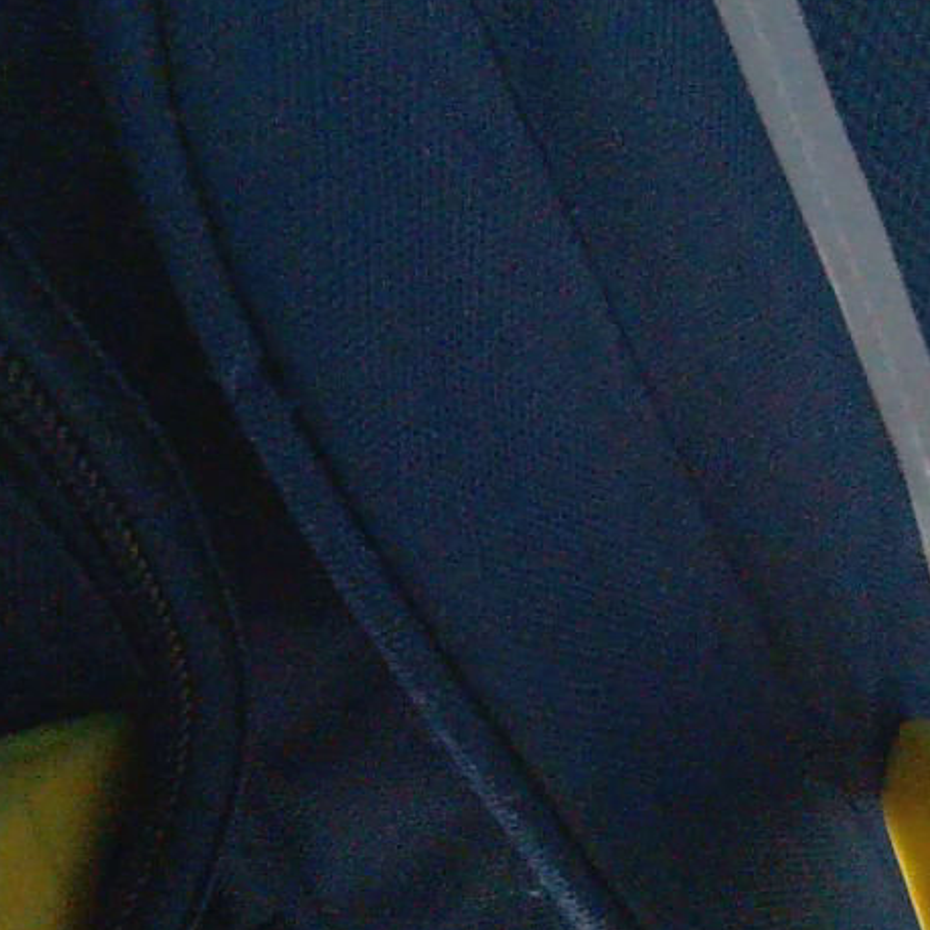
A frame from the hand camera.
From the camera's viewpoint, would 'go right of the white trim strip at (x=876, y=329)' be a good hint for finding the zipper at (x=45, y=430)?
no
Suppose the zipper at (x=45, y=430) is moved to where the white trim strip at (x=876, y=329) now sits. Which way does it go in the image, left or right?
right
